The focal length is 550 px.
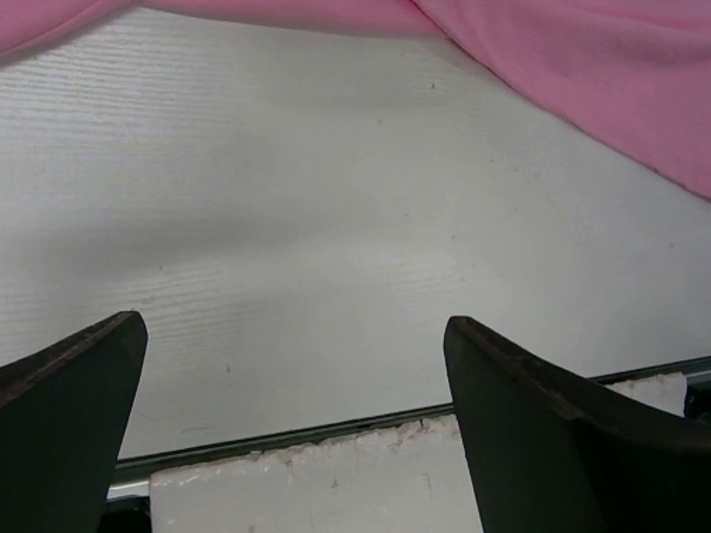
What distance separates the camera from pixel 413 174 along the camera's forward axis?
31.7 centimetres

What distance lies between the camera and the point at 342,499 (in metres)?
0.333

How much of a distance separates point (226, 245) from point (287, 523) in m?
0.168

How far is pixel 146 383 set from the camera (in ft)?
0.893

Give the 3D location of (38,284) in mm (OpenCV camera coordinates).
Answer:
(-146, 9, 243)

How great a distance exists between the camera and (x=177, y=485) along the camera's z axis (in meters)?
0.287

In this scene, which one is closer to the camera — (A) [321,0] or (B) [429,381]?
(A) [321,0]

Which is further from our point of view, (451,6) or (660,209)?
(660,209)

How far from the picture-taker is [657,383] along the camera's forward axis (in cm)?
43.6

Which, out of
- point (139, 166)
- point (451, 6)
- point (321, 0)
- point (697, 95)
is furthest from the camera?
point (697, 95)

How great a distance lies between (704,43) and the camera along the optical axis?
1.280ft

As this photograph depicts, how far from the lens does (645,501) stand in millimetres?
65

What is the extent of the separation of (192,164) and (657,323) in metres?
0.357

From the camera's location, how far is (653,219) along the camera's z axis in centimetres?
40.6

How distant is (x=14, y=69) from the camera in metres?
0.224

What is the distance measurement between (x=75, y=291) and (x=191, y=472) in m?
0.115

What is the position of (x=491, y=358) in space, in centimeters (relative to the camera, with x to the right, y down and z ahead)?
(2.8, 1.9, 11.6)

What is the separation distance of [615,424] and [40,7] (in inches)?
10.12

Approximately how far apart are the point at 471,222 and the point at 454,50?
3.93 inches

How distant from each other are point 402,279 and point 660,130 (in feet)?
0.716

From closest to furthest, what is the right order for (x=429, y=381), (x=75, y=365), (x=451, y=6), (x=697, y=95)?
(x=75, y=365)
(x=451, y=6)
(x=429, y=381)
(x=697, y=95)

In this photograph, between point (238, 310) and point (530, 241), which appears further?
point (530, 241)

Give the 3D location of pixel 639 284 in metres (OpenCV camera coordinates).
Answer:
(0.204, 0.013, 0.411)
